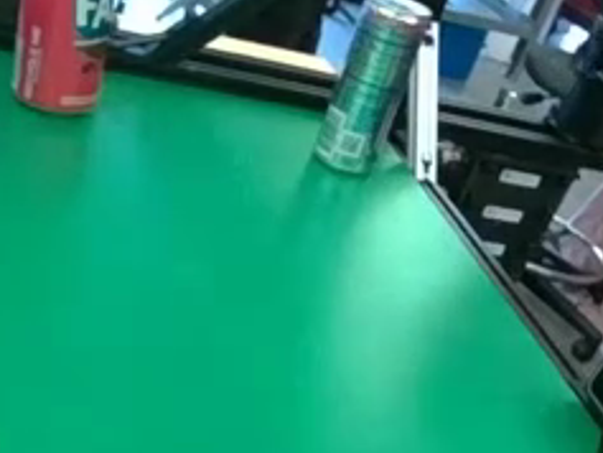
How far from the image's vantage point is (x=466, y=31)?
3.801 m

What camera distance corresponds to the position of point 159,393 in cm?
38.8

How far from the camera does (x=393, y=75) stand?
0.671 meters

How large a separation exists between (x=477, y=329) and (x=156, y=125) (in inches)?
11.92

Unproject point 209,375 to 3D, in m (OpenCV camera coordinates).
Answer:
(-0.047, 0.076, 0.412)

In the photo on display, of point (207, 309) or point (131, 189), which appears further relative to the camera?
point (131, 189)

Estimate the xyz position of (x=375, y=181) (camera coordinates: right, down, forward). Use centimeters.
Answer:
(5.9, -3.5, 70.3)

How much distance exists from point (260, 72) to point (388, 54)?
0.182 m

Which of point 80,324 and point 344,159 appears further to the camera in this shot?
point 344,159

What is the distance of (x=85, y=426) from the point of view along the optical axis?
35.1 centimetres

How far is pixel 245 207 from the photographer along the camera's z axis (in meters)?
0.588

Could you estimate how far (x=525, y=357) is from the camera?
1.725 feet

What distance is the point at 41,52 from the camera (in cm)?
59.8

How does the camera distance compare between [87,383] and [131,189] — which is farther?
[131,189]

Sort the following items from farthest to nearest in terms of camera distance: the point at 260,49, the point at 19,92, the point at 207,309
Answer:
the point at 260,49
the point at 19,92
the point at 207,309

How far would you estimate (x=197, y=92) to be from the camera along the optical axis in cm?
76.2

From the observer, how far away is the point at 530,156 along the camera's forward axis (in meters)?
0.880

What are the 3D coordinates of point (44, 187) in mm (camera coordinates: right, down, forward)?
(-167, -25, 525)

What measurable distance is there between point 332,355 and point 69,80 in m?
0.299

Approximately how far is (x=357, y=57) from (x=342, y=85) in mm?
26

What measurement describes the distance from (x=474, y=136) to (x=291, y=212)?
31.2cm

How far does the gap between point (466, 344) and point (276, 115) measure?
0.332 meters

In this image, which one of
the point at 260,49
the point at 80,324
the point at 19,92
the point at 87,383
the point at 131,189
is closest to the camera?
the point at 87,383
